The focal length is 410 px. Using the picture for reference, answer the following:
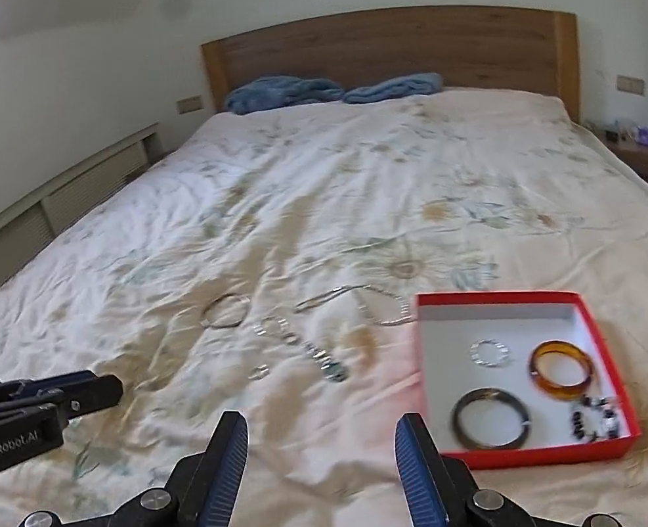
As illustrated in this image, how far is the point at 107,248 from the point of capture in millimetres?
876

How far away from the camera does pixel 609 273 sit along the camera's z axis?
1.555 feet

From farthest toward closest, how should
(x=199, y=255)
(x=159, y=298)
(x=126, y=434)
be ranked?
(x=199, y=255)
(x=159, y=298)
(x=126, y=434)

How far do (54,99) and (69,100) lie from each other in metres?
0.103

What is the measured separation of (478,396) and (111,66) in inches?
92.67

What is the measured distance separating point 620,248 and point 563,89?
148.8 centimetres

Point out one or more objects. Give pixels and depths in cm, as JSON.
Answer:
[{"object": "red-rimmed cardboard box", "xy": [513, 372], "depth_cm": 38.5}]

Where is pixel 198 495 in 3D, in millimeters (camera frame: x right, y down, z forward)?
(-28, 50, 76)

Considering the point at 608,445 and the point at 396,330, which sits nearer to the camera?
the point at 608,445

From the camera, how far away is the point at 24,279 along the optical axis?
2.772 ft

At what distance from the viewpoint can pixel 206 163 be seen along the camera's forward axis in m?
1.355

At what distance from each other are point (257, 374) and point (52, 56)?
1969 millimetres

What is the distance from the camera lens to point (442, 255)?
0.584 metres

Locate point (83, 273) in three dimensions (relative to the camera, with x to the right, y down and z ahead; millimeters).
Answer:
(-517, 7, 765)

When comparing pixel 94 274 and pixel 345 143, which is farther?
pixel 345 143

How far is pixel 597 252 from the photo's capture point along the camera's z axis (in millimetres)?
519

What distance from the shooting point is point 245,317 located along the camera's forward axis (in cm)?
55.0

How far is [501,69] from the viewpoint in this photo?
1.630m
